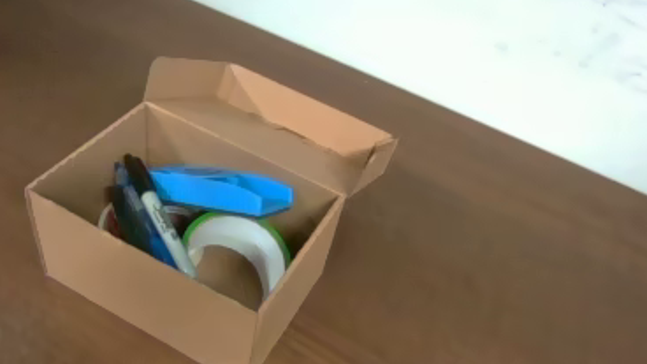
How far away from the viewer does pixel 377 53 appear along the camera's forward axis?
75.2 centimetres

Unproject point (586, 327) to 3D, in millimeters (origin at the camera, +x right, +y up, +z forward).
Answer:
(240, -134, 526)

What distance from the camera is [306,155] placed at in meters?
0.523

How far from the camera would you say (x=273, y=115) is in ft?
1.933

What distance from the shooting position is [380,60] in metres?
0.756

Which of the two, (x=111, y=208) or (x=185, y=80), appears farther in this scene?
(x=185, y=80)

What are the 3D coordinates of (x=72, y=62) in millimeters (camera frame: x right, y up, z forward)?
(-299, 142, 673)

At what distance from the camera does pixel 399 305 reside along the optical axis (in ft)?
1.656

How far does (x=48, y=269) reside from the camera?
0.446 metres

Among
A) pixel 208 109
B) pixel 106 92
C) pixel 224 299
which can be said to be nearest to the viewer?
pixel 224 299

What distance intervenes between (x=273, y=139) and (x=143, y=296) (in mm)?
192

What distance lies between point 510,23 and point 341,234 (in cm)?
31.5

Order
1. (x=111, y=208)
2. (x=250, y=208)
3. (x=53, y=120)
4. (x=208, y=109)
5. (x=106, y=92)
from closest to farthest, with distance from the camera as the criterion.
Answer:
(x=250, y=208) < (x=111, y=208) < (x=208, y=109) < (x=53, y=120) < (x=106, y=92)

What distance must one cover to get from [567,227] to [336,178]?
0.292 m

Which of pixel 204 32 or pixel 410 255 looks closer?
pixel 410 255

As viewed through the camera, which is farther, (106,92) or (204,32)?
(204,32)

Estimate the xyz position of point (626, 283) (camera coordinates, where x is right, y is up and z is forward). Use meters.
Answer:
(0.303, -0.103, 0.579)

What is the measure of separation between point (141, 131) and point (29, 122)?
177 mm

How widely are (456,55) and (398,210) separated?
22.9 cm

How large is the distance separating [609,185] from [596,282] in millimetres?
167

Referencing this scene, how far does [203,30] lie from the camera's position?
2.549 feet

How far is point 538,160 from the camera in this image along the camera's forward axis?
703 mm

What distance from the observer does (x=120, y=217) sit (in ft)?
1.471
